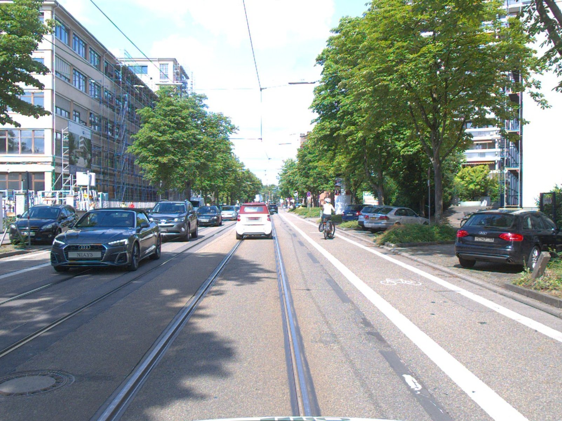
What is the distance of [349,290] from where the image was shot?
10.3m

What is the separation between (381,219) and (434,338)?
23.5m

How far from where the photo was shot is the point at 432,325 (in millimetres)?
7349

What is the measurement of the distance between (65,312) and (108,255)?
4.45 meters

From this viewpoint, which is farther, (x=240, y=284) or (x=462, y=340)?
(x=240, y=284)

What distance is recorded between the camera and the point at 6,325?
728cm

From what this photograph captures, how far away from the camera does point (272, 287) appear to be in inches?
409

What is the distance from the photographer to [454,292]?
1032cm

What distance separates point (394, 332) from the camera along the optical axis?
22.7 ft

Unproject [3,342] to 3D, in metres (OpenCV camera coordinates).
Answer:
(-3.12, 1.42, 6.35)

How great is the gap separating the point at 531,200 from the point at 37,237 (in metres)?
24.9

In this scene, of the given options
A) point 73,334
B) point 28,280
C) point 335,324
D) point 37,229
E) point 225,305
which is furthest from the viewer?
point 37,229

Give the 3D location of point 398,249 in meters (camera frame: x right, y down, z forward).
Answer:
(3.98, 1.26, 19.22)

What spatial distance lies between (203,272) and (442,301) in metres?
5.55

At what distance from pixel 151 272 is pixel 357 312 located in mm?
6141

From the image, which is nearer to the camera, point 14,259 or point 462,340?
point 462,340

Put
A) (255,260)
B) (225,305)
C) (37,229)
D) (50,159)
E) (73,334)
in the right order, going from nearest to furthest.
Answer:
1. (73,334)
2. (225,305)
3. (255,260)
4. (37,229)
5. (50,159)

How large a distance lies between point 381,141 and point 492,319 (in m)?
29.0

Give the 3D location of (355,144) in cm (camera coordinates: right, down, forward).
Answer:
(530, -446, 4036)

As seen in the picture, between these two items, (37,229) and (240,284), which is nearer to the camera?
(240,284)

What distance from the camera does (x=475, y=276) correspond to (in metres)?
12.2

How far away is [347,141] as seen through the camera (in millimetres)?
42021

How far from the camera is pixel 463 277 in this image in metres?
12.4
